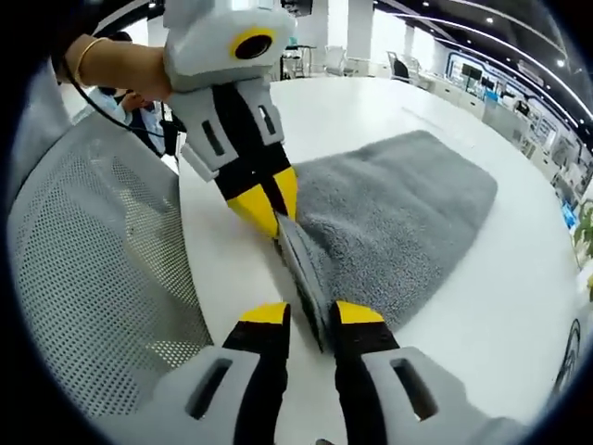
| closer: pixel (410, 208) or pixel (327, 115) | pixel (410, 208) |
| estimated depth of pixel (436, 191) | 7.7 inches |
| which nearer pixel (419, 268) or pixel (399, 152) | pixel (419, 268) |
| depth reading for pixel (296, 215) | 6.8 inches |
